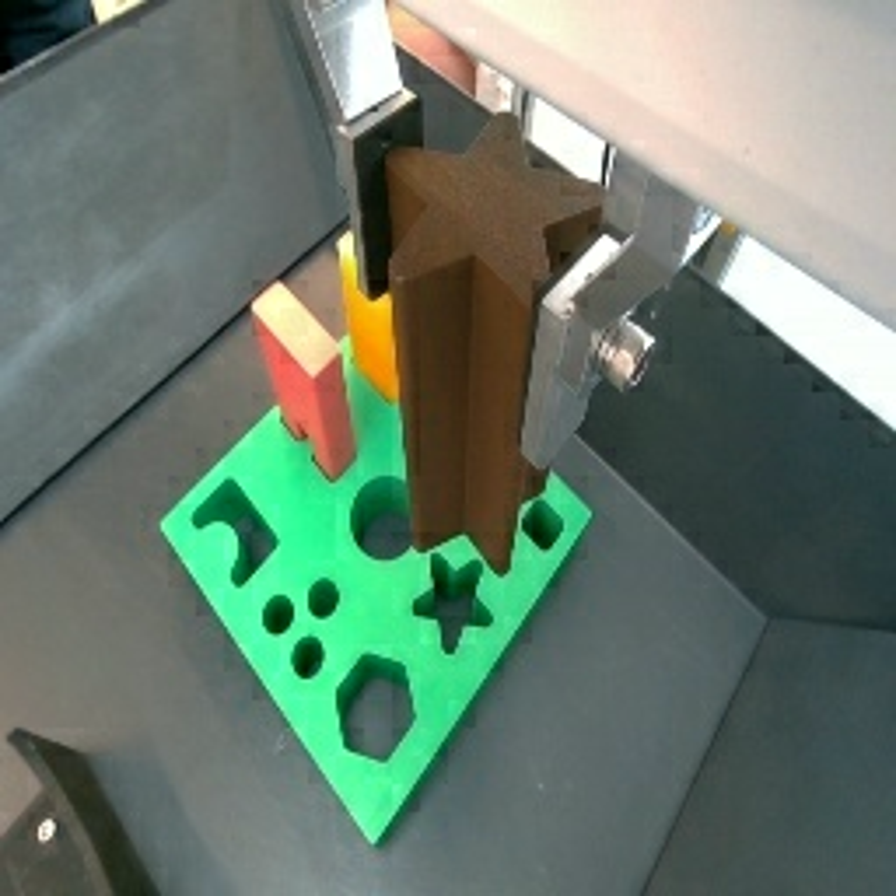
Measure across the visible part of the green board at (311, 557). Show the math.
True size ≈ 23.8 cm
Endpoints: (201, 484), (489, 676)
Size in pixels = √((489 − 201)² + (676 − 484)²) = 346 px
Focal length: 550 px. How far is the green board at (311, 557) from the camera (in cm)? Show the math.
Depth = focal length × true size / size in pixels = 550 × 23.8 / 346 = 37.8 cm
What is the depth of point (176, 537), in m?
0.396
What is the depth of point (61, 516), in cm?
45.2
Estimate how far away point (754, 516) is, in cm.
40.8
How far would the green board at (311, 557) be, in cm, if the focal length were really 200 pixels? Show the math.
Depth = focal length × true size / size in pixels = 200 × 23.8 / 346 = 13.8 cm
